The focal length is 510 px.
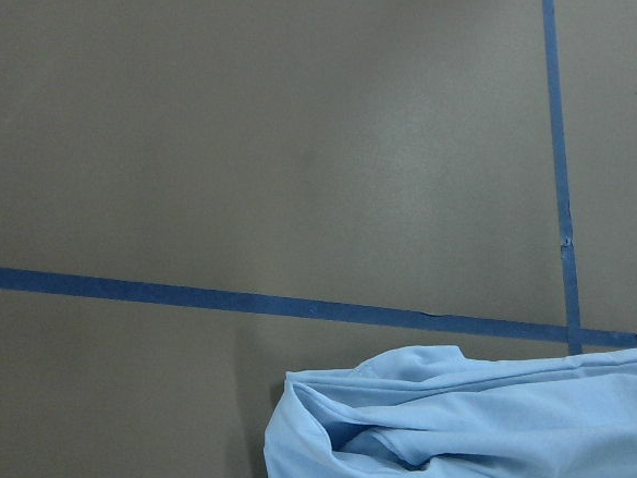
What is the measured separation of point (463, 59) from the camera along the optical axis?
34.8 centimetres

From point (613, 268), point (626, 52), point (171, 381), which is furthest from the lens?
point (626, 52)

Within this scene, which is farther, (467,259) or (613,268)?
(613,268)

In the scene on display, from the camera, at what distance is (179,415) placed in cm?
24.6

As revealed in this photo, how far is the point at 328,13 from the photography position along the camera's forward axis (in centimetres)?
33.1

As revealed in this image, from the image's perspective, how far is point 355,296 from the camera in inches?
11.13

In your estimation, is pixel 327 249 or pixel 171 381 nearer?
pixel 171 381

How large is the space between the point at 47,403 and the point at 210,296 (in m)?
0.09

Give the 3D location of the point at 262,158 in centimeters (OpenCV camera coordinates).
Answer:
(-3.2, -4.6, 29.3)

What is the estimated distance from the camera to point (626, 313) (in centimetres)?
32.6

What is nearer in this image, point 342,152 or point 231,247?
point 231,247

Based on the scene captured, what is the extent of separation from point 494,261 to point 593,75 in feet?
0.58

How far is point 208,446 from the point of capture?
0.804ft

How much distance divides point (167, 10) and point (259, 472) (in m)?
0.26

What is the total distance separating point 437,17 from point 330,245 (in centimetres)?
18.5

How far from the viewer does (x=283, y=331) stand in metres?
0.27

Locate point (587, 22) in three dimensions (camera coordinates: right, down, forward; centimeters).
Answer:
(20.7, -16.7, 38.7)

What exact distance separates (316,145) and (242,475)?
18.4 cm

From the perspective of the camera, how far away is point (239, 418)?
0.25 m

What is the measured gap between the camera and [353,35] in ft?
1.08

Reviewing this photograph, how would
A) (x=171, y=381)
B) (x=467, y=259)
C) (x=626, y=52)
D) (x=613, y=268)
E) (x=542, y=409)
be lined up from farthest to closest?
(x=626, y=52)
(x=613, y=268)
(x=467, y=259)
(x=542, y=409)
(x=171, y=381)

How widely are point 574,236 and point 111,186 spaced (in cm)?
28.6

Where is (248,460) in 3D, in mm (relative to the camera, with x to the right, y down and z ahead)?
(-34, 108, 247)
